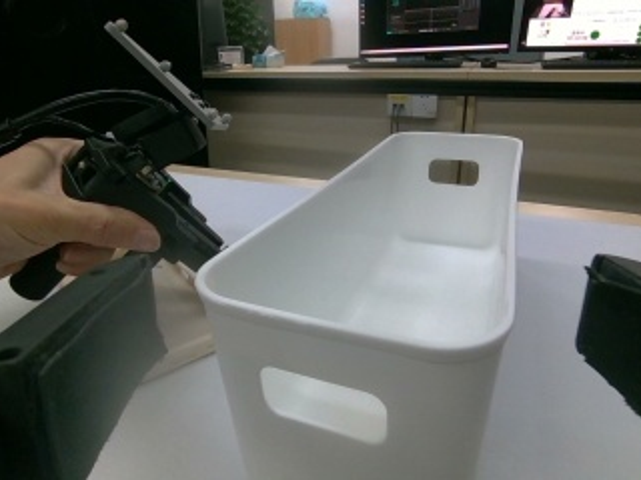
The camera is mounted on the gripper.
the board at (183, 327) z-depth (mm) ... 284
the bin at (373, 301) minus the spot at pixel (7, 215) depth (mm) ... 84
depth of the spot at pixel (285, 103) (mm) ... 1689
the spot at pixel (413, 215) z-depth (mm) ... 379
Euclidean distance the spot at pixel (413, 215) to the board at (183, 327) (mm) ... 211
further back: the spot at pixel (91, 189) or the spot at pixel (195, 221) ... spot at pixel (195, 221)
which nearer the spot at pixel (349, 125) vs the spot at pixel (547, 263) ... spot at pixel (547, 263)
measured distance the bin at (373, 301) to the spot at pixel (91, 189) (mm) ... 186
